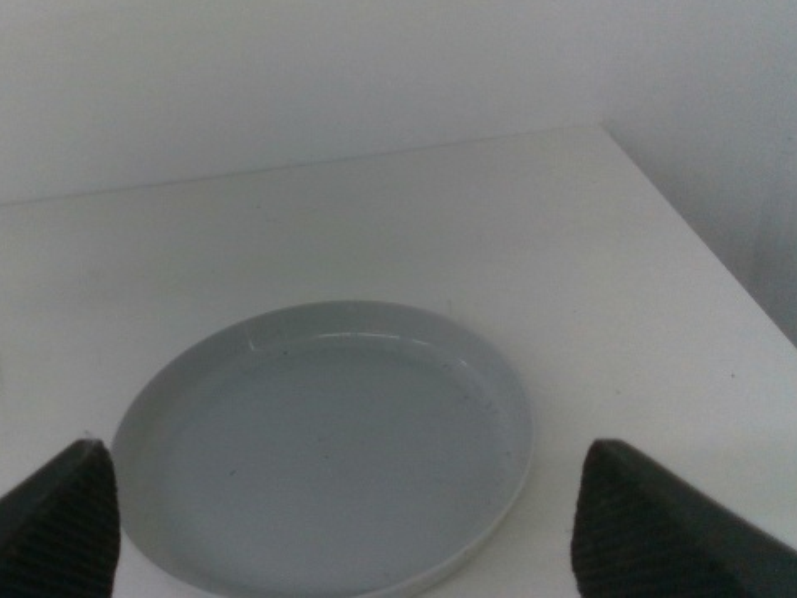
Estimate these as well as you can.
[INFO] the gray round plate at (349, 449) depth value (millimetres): 339
